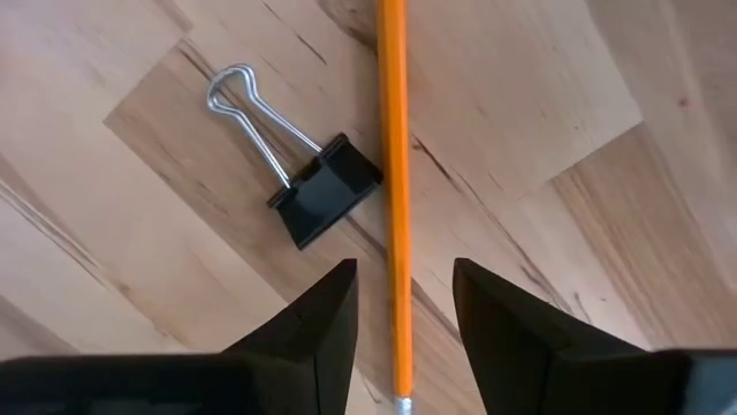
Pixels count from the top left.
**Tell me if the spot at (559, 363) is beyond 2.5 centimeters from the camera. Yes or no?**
yes

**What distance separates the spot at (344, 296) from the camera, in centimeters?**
8.0 centimeters

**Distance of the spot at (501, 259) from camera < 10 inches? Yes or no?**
yes

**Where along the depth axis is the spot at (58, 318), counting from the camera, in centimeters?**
14.7 centimeters

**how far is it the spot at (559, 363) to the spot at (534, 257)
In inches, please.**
3.0 inches

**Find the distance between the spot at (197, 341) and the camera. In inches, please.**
5.8 inches

